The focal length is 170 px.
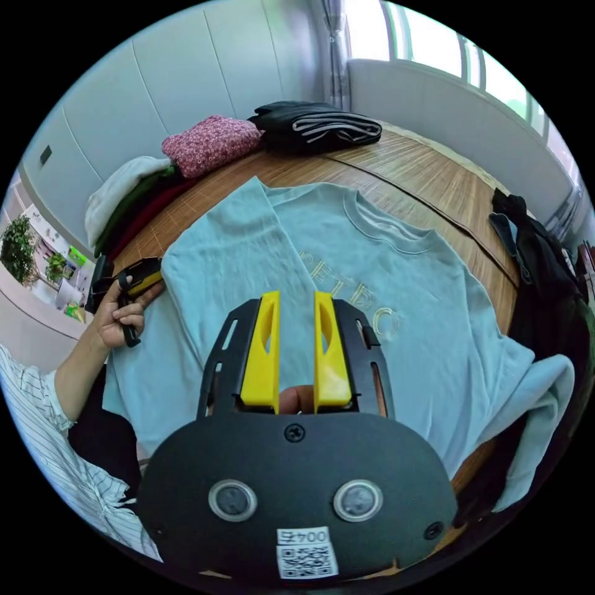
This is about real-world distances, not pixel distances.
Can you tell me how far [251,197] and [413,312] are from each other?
0.42 meters

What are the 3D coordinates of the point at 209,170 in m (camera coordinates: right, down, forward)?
(-0.353, -0.521, 0.515)

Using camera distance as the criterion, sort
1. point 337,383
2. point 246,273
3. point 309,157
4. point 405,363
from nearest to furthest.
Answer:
point 337,383
point 405,363
point 246,273
point 309,157

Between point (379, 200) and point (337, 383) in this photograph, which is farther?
point (379, 200)

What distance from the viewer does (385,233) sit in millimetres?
296

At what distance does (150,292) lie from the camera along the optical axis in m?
0.30

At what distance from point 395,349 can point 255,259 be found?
0.922ft

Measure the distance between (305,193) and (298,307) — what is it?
28.0 centimetres

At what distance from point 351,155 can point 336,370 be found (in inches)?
26.94

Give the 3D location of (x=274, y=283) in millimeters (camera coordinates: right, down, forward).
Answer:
(-39, -32, 287)

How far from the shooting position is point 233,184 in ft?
1.49

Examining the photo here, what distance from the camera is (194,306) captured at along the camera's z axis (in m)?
0.28

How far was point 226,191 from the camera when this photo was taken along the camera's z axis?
44.3 centimetres

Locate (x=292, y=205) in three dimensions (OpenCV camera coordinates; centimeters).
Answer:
(-1.4, -22.0, 35.8)

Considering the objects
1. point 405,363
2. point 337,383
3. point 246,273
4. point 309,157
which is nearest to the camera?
point 337,383

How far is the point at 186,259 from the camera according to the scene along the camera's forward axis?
30.5cm

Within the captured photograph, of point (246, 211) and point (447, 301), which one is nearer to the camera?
point (447, 301)

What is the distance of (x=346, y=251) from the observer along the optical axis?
0.29 metres

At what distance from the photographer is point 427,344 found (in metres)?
0.22

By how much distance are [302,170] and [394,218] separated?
317mm

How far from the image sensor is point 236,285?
0.29 metres

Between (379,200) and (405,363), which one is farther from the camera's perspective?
(379,200)

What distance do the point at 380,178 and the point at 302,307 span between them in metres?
0.45
